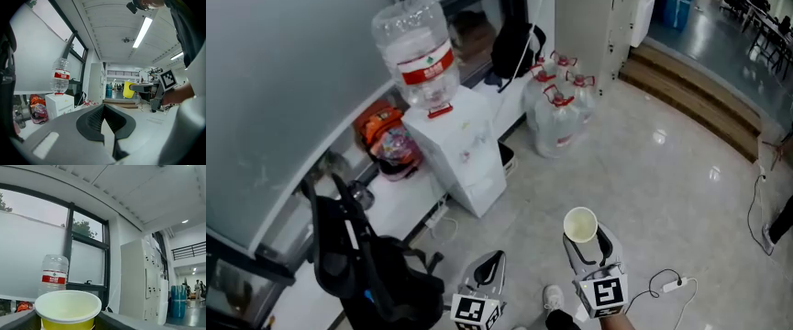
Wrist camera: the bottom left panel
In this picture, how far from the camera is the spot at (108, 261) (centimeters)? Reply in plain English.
The spot at (108, 261) sits about 178 centimetres away.
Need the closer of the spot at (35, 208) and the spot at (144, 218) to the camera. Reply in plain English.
The spot at (35, 208), it seems.
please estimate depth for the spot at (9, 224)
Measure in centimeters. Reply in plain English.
Depth: 83 centimetres.
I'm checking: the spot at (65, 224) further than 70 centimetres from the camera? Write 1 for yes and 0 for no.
1
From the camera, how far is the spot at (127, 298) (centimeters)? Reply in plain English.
Around 130 centimetres.
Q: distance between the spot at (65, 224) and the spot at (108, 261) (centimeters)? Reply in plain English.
roughly 102 centimetres
